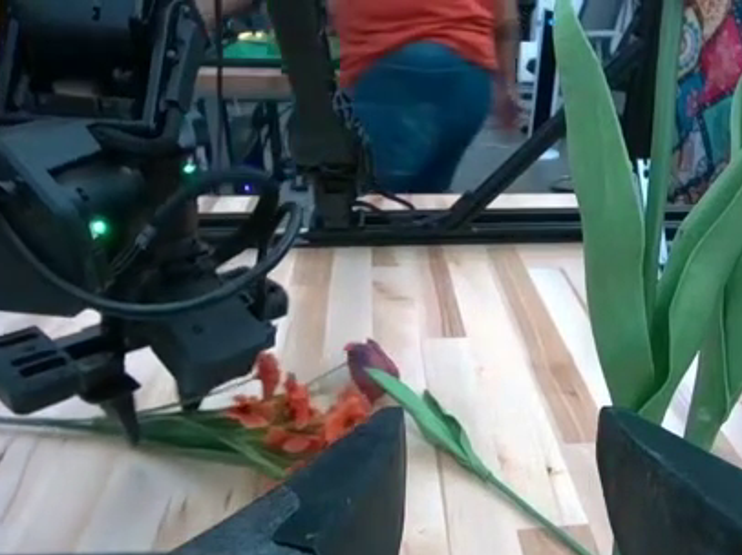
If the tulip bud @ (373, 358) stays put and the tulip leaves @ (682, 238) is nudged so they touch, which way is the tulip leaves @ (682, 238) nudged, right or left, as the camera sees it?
Left.
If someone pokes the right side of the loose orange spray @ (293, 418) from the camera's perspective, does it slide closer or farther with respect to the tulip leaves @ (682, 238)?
Farther.
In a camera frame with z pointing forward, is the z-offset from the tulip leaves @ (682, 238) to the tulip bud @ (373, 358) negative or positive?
Positive.
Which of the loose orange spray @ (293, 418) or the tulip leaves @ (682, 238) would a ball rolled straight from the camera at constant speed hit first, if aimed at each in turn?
The tulip leaves.
